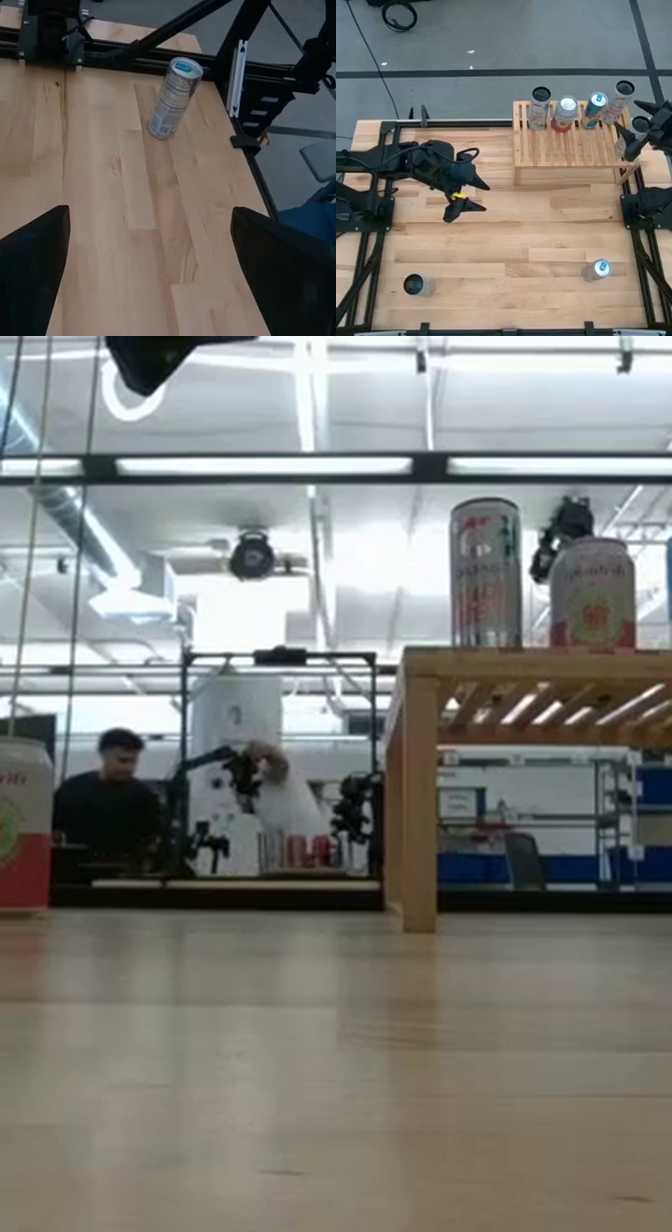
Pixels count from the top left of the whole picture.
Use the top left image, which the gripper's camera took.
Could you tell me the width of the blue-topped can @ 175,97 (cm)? around 5.0 cm
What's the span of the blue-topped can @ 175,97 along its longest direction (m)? around 0.142 m
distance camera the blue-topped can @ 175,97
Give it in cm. around 46.9 cm
